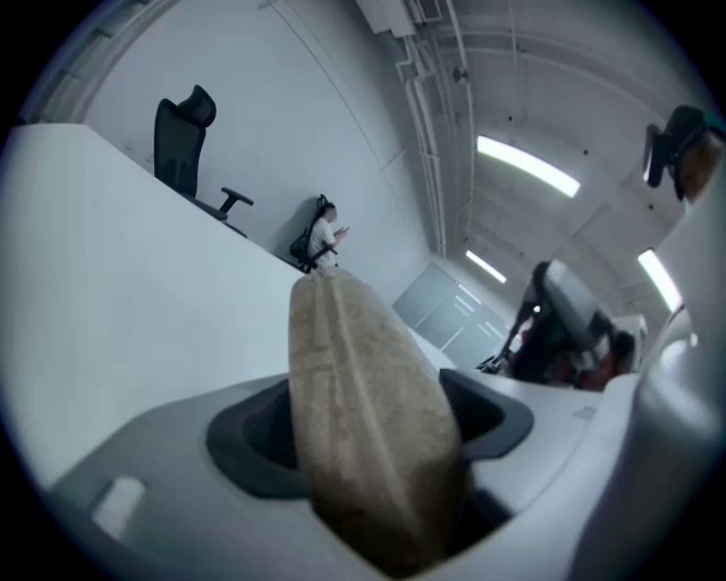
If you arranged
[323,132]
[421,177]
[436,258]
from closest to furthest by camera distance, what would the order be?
1. [323,132]
2. [421,177]
3. [436,258]

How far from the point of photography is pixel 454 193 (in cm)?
315.9

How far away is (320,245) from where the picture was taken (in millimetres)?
1853

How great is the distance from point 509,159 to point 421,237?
2906mm

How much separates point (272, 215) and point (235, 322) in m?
2.036

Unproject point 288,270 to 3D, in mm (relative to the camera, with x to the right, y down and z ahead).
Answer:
(-202, -41, 396)

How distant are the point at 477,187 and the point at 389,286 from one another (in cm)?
312.0

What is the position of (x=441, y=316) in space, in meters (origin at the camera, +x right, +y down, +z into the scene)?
(2.013, 0.812, 4.576)

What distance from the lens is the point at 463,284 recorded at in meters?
4.573

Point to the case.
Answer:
(366, 407)

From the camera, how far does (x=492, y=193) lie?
2.610 meters

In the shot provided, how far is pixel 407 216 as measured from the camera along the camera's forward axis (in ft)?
10.717

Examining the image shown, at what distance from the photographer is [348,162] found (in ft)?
6.135

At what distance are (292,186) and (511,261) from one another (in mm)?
4636

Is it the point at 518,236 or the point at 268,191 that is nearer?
the point at 268,191

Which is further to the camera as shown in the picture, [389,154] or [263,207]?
[389,154]

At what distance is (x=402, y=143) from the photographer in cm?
207.7

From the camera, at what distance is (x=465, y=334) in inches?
165.08
